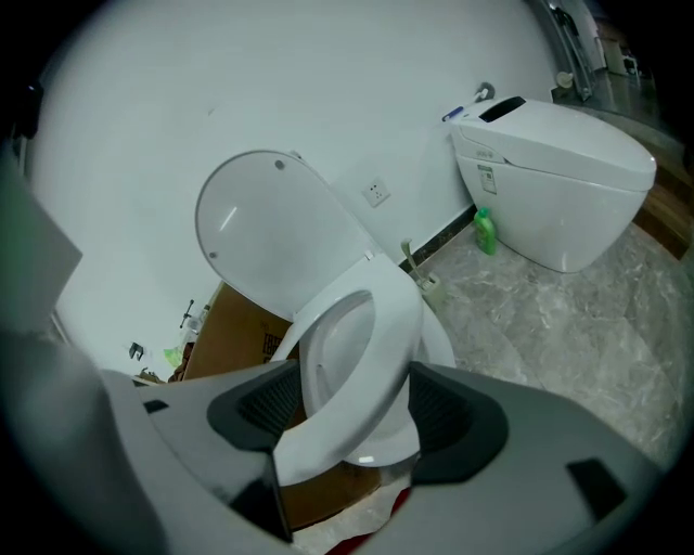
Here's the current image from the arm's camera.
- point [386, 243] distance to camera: 70.5cm
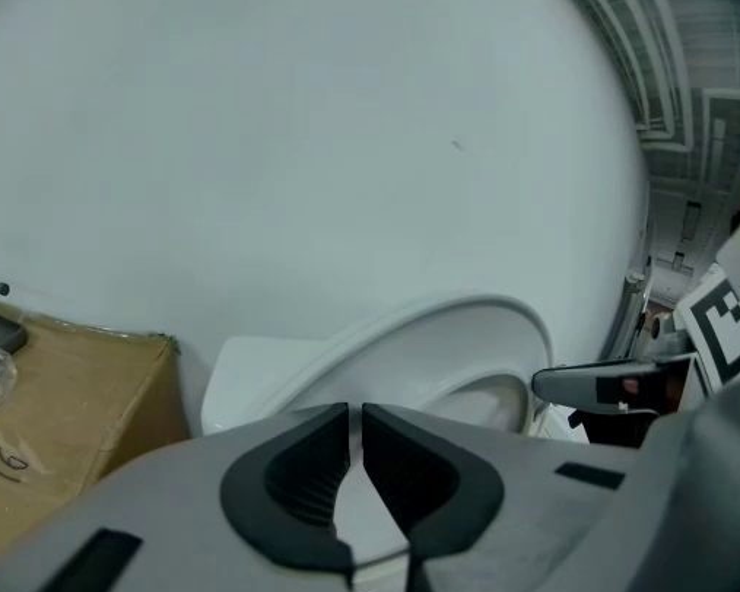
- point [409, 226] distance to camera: 34.3cm
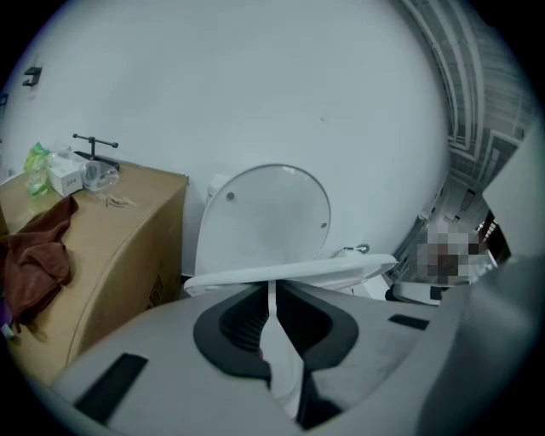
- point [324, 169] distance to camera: 53.2cm
